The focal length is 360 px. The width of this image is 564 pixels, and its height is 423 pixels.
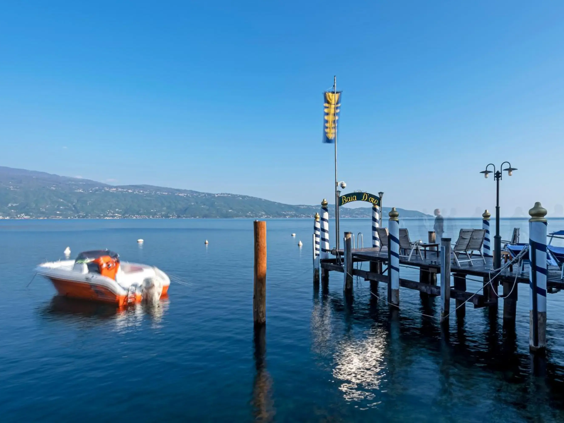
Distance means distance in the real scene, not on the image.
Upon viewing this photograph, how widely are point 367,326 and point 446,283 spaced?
10.8 ft

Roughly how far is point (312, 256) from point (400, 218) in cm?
2322

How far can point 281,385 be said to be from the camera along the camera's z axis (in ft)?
26.8

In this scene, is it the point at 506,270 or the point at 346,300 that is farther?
the point at 346,300

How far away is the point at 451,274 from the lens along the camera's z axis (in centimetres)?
1432

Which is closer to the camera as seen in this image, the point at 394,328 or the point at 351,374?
the point at 351,374

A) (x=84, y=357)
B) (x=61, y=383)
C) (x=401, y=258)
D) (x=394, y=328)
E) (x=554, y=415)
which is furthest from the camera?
(x=401, y=258)

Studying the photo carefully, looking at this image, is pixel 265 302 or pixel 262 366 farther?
pixel 265 302

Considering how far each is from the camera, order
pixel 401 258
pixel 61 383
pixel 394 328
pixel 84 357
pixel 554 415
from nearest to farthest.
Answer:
pixel 554 415, pixel 61 383, pixel 84 357, pixel 394 328, pixel 401 258

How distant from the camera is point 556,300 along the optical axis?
1628 centimetres

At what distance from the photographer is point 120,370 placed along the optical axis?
9227 mm

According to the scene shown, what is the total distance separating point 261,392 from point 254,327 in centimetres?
439

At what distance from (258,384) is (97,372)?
13.8ft

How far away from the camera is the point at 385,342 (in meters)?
10.9

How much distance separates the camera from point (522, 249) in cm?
1037

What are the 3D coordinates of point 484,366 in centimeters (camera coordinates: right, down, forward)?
(519, 395, 898)

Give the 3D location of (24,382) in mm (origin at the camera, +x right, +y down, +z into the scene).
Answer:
(-6117, 4079, 8630)

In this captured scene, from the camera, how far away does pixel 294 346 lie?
10782 mm

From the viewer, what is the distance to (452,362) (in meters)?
9.27

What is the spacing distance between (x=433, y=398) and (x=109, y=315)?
42.1 feet

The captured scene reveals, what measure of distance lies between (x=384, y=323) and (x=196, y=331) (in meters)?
6.81

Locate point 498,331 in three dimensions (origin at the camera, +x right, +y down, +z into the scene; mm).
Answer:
(7196, 3980, 11636)

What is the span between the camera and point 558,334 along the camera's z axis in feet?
37.0
